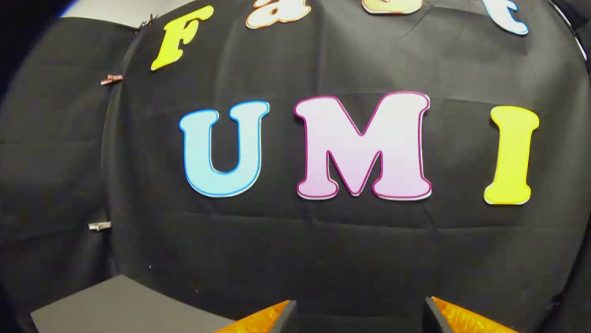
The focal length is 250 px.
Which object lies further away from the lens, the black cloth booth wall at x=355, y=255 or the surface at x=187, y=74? the surface at x=187, y=74
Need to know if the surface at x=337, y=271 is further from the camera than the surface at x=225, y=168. no
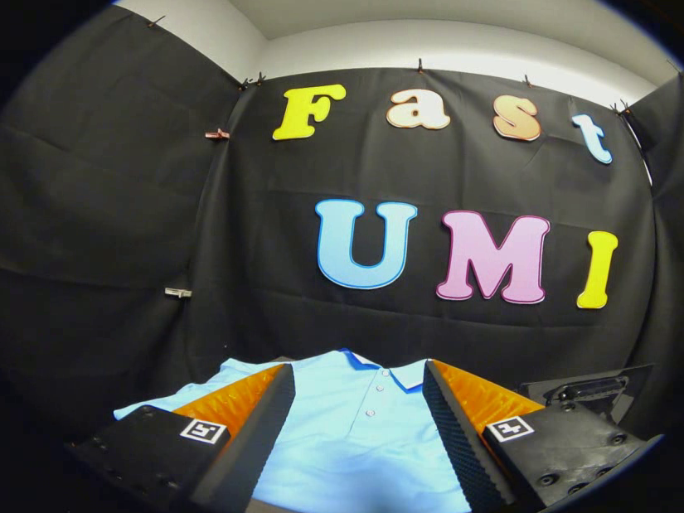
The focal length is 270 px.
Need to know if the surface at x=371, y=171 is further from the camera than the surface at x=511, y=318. yes
